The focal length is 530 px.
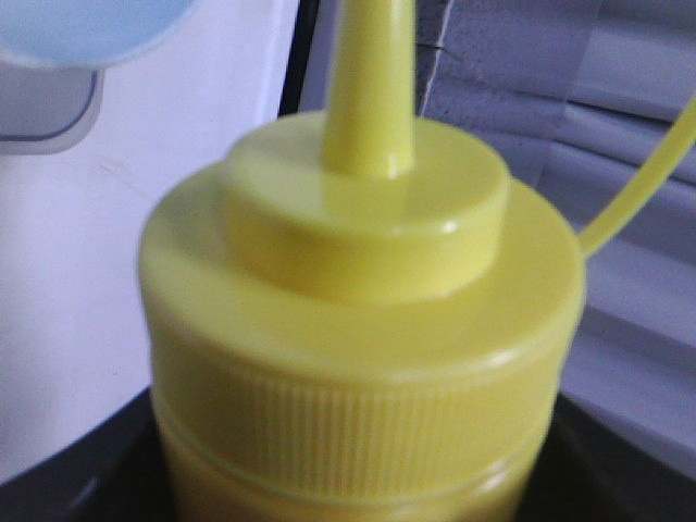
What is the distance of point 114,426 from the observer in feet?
0.25

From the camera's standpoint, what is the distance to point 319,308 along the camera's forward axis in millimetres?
61

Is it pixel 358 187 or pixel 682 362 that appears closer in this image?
pixel 358 187

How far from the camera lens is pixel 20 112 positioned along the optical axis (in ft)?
0.55

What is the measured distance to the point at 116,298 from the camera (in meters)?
0.28

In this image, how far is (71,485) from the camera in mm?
64

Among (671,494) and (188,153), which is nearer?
(671,494)

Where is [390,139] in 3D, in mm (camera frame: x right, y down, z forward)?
(6, -14, 67)

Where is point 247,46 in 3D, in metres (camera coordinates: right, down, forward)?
(-0.054, -0.113, 0.301)

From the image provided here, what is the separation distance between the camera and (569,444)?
0.07 metres

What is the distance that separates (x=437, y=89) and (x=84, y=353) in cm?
23.6

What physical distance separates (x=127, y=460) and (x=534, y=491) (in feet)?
0.17

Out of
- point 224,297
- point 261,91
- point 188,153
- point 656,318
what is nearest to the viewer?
point 224,297

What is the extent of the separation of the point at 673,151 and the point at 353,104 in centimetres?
7.2

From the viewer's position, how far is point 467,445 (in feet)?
0.20

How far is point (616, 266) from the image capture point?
86.6 cm

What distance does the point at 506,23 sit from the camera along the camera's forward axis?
1.252 ft

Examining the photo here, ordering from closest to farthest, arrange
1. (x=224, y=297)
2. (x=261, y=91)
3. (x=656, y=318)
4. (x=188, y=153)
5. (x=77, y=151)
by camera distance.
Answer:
(x=224, y=297)
(x=77, y=151)
(x=188, y=153)
(x=261, y=91)
(x=656, y=318)

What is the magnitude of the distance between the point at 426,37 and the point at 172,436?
26.6cm

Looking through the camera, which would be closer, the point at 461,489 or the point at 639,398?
the point at 461,489

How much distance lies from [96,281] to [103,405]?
3.06 inches

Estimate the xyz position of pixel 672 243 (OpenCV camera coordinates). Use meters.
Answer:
(0.505, -0.008, 0.833)
